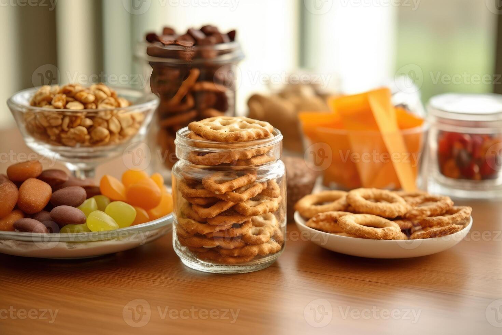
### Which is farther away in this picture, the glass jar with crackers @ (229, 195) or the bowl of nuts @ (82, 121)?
The bowl of nuts is further.

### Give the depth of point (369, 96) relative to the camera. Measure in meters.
That's 0.884 meters.

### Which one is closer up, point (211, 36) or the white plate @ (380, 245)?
the white plate @ (380, 245)

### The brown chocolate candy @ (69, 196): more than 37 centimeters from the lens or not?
Yes.

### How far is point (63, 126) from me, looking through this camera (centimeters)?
81.1 centimeters from the camera.

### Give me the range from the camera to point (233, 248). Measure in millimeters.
I'd say 698 millimeters.

